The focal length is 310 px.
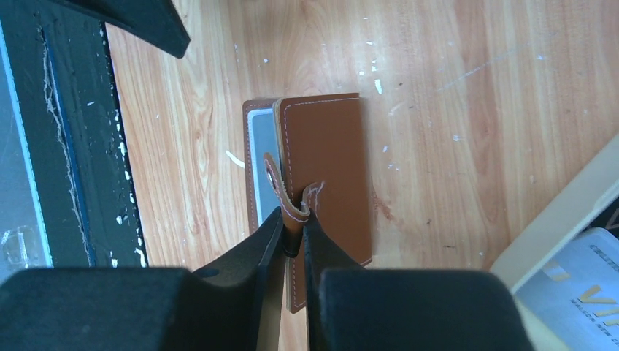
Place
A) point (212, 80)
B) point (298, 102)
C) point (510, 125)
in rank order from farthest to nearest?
point (212, 80) → point (510, 125) → point (298, 102)

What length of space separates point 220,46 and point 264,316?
19.9 centimetres

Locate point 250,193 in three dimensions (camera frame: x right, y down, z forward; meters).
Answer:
(-0.038, 0.013, 0.216)

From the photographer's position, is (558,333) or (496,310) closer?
(496,310)

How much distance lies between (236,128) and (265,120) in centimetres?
7.8

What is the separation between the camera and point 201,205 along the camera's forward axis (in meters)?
0.25

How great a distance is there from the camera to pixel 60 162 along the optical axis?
0.949ft

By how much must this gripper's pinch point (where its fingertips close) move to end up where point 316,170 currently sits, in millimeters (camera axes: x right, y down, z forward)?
(11, -21, 5)

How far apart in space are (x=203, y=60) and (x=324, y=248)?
19.0 cm

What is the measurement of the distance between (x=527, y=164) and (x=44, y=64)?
383 millimetres

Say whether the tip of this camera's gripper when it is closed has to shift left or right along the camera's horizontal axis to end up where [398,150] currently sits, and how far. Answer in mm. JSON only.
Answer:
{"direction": "right", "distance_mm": 62}

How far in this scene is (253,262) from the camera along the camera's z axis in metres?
0.08

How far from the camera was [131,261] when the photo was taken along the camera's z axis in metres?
0.28

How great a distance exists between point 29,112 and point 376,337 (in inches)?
15.16

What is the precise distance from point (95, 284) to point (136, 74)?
0.868ft

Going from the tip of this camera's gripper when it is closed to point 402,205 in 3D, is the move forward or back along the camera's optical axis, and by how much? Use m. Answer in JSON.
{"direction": "forward", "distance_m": 0.046}

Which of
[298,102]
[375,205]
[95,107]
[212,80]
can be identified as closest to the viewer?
[298,102]

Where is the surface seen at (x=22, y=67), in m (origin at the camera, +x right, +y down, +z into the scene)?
(-0.265, -0.099, 0.290)

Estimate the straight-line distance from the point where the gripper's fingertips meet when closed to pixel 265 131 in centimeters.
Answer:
4.4

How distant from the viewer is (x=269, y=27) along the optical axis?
21.0 centimetres

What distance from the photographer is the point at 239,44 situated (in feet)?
0.72

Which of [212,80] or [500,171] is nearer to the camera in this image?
[500,171]

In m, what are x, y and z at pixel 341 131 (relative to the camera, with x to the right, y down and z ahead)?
(0.019, -0.023, 0.170)

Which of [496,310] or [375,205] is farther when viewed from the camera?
[375,205]

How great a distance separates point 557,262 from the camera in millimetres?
149

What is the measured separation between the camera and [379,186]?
19.8 centimetres

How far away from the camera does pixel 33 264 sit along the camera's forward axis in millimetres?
320
